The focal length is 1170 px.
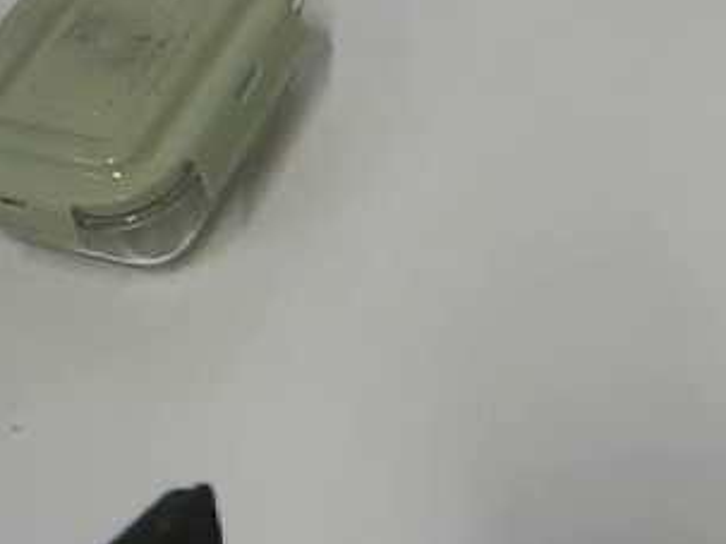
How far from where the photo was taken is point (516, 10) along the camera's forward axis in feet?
1.63

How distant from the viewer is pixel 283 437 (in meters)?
0.39

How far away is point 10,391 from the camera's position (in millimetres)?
417

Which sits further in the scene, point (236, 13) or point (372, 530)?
point (236, 13)

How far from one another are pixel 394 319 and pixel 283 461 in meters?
0.06

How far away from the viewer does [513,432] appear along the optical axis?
0.38 m

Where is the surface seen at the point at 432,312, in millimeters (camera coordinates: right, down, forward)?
(24, 14, 409)

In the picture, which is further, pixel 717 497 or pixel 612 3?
pixel 612 3

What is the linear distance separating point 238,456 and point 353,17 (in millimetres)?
211

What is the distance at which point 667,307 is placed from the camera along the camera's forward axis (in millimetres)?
394

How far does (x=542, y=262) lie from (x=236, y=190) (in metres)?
0.12

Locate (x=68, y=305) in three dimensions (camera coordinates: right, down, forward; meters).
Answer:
(-0.104, 0.012, 0.437)

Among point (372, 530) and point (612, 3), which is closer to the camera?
point (372, 530)

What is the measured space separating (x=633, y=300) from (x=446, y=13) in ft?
0.55

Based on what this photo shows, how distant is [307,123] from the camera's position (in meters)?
0.47

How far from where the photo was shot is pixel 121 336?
0.42 metres

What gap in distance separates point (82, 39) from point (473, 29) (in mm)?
155

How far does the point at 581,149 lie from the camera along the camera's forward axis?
444 mm

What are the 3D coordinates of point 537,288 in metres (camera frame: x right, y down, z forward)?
(0.061, 0.006, 0.408)

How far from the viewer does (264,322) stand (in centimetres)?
41.8
